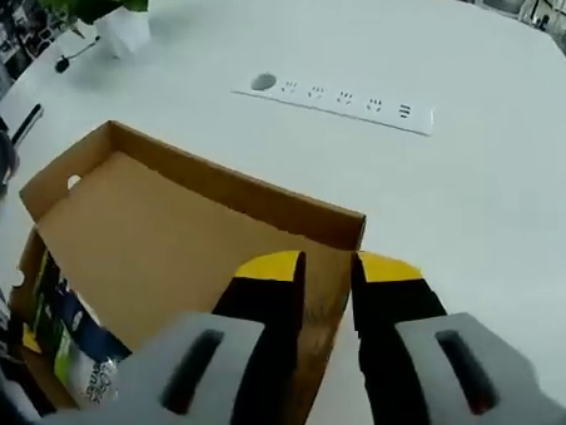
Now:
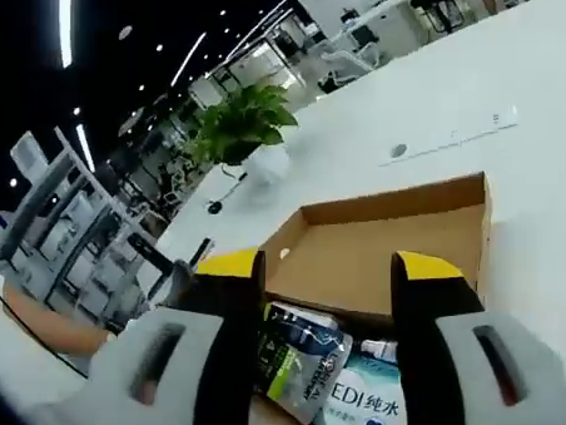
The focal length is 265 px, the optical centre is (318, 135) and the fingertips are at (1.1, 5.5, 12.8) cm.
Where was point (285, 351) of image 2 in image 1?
[61, 328]
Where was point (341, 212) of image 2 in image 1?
[147, 152]
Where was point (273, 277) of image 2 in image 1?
[46, 215]
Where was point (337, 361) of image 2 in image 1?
[111, 377]
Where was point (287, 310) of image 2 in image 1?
[61, 272]
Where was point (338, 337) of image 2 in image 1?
[107, 349]
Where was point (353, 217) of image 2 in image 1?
[160, 167]
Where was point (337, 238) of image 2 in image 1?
[138, 185]
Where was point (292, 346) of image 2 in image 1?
[65, 327]
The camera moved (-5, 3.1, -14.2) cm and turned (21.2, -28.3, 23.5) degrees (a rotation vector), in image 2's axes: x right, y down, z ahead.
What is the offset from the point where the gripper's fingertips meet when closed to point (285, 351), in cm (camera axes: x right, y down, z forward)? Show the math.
Same point in image 1: (61, 328)
Lens distortion: too large to triangulate
Estimated depth ≈ 23.4 cm
Right of the camera ≈ -4.0 cm
Down from the camera ≈ 25.5 cm
Offset = (right, down, depth) - fingertips = (-4.0, 25.5, 23.4) - (1.1, 5.5, 12.8) = (-5.1, 20.0, 10.6) cm
Between the fingers? no
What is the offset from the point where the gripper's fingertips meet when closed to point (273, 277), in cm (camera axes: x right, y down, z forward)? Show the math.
Same point in image 1: (46, 215)
Lens distortion: too large to triangulate
Estimated depth ≈ 33.3 cm
Right of the camera ≈ -6.4 cm
Down from the camera ≈ 20.1 cm
Offset = (right, down, depth) - fingertips = (-6.4, 20.1, 33.3) - (1.1, 5.5, 12.8) = (-7.5, 14.6, 20.5) cm
Between the fingers? no
